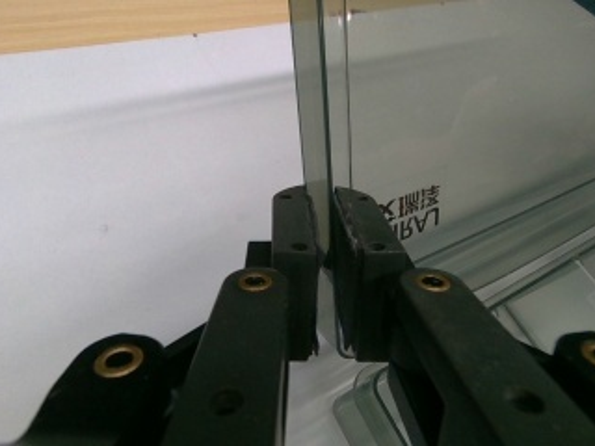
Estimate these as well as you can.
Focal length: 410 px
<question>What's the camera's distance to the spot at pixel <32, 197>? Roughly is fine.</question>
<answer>Estimated at 15 cm.</answer>
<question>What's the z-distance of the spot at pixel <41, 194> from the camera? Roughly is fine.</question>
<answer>16 cm.</answer>
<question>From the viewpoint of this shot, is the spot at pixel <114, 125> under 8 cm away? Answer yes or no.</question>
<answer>No</answer>
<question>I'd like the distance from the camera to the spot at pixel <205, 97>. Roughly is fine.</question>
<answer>Maybe 20 cm.</answer>
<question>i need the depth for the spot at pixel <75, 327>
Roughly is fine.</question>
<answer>Its depth is about 13 cm.</answer>
